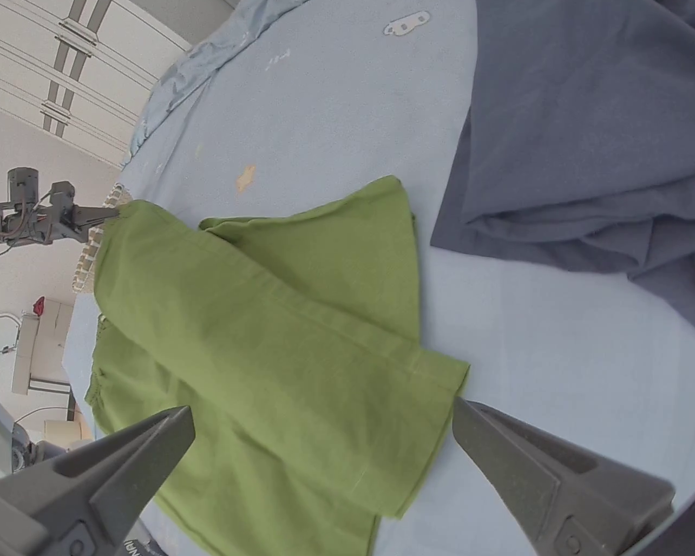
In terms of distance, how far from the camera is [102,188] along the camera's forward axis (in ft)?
5.90

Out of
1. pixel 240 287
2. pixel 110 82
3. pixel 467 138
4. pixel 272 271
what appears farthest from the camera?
pixel 110 82

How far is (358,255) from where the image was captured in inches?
6.76

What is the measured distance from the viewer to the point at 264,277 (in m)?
0.18

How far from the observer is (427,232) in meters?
0.16

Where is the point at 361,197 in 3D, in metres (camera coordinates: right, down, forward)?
(0.009, -0.049, 0.169)

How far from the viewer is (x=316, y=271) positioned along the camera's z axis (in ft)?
0.60

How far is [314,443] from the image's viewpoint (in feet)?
0.39

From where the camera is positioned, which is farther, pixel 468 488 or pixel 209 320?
pixel 209 320

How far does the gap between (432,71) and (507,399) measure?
0.753 ft

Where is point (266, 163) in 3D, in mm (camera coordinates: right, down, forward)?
(-83, -120, 272)

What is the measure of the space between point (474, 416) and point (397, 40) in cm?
30.9

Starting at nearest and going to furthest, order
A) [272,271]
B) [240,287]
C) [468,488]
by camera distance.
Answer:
[468,488] → [240,287] → [272,271]

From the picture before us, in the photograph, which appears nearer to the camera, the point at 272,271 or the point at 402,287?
the point at 402,287

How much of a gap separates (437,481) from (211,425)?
0.17 meters

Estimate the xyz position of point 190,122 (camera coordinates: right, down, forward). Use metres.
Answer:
(-0.343, -0.350, 0.516)

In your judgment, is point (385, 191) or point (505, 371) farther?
point (385, 191)

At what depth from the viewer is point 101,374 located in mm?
313

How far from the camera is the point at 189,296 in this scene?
0.578 feet

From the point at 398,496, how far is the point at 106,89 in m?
2.06

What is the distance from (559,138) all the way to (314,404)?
161 mm

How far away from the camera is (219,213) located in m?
0.30

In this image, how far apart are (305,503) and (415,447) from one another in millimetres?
84
